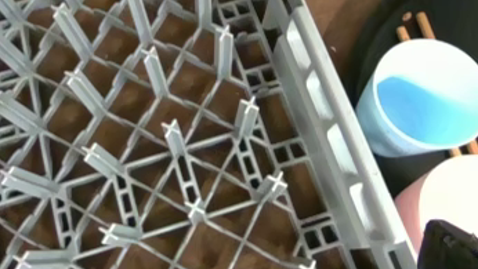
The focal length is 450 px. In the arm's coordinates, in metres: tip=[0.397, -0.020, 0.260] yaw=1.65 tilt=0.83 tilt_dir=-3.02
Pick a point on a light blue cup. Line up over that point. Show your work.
Light blue cup: at (423, 109)
Where the gripper would land: (218, 259)
Offset right in the picture ≈ 0.159 m
Offset up in the picture ≈ 0.109 m
Picture right, in the arm's axes = (cos(yaw), sin(yaw)) = (cos(1.65), sin(1.65)) = (-0.079, 0.997)
Picture up, in the arm's axes = (-sin(yaw), cos(yaw)) = (-0.997, -0.079)
Move = offset right · picture right + offset up · picture up = 0.159 · (-0.079, 0.997) + 0.109 · (-0.997, -0.079) = (-0.121, 0.150) m
Target = tip + move = (0.397, -0.020) + (-0.121, 0.150) = (0.276, 0.130) m
Length of the move = √((-0.121)² + 0.150²) = 0.193 m
Lined up before the move (within 0.02 m)? 0.193 ≥ 0.02, so no
